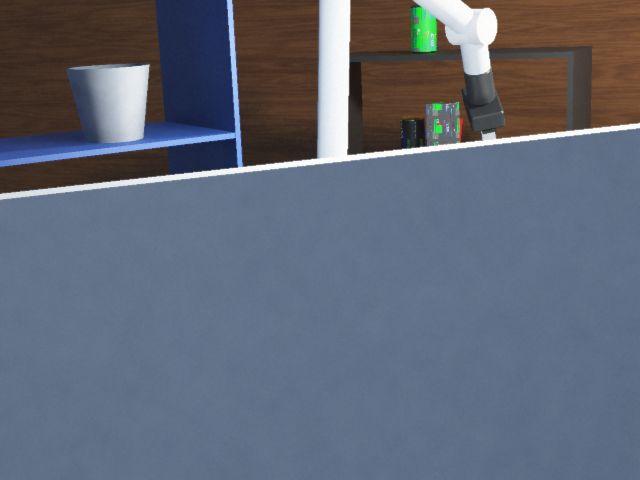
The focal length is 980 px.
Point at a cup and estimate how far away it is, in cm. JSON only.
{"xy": [110, 101], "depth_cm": 98.8}
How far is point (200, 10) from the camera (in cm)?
106.5
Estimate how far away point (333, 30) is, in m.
1.264
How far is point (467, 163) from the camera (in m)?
0.699
